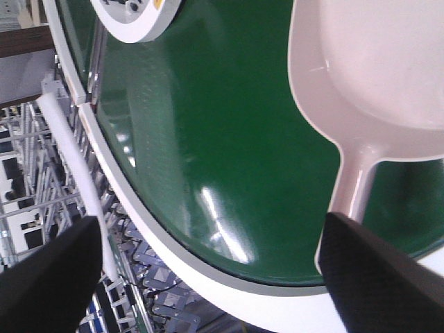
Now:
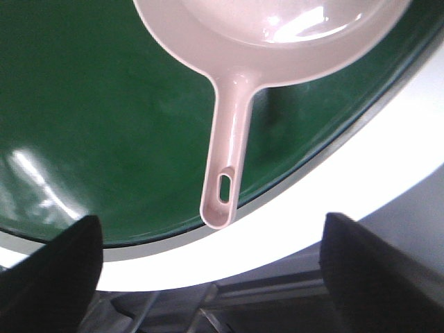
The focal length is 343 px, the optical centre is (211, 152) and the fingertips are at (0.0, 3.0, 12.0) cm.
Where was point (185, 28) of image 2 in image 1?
[330, 103]
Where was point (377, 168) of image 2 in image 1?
out of view
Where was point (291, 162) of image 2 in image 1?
[425, 242]
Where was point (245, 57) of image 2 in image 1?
[379, 132]
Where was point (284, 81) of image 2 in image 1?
[411, 157]
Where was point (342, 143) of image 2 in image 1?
out of view
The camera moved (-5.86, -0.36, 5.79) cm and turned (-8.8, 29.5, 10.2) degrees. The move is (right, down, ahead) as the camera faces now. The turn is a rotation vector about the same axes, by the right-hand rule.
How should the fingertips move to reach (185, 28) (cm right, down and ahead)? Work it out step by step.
In image 1: (330, 103)
Lens distortion: small
Corrected for the turn = (330, 103) rotated by (8.8, -29.5, -10.2) degrees = (134, 45)
Parallax in x = 134 − 185 = -51 px
Pixels from centre = 134 − 211 = -77 px
Depth = (focal length × move right − pixels from centre × move ahead) / parallax = (343 × (-5.86) − (-77) × 5.79) / (-51) = (-2009.98 − (-445.83)) / (-51) = -1564.15 / (-51) = 30.7 cm
Right of the camera = (x − centre x) × depth / focal length = (185 − 211) × 30.7 / 343 = -2.3 cm
Down from the camera = (y − centre y) × depth / focal length = (28 − 152) × 30.7 / 343 = -11.1 cm
From the fingertips = (right, down, depth) − fingertips = (-2.3, -11.1, 30.7) − (0.0, 3.0, 12.0) = (-2.3, -14.1, 18.7) cm
Between the fingers? no
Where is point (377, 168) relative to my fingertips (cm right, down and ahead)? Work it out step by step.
In image 1: out of view, so can't triangulate
Estimated depth ≈ 27.2 cm
Right of the camera = (x − centre x) × depth / focal length = (377 − 211) × 27.2 / 343 = 13.2 cm
Down from the camera = (y − centre y) × depth / focal length = (168 − 152) × 27.2 / 343 = 1.3 cm
From the fingertips = (right, down, depth) − fingertips = (13.2, 1.3, 27.2) − (0.0, 3.0, 12.0) = (13.2, -1.7, 15.2) cm
Between the fingers? no
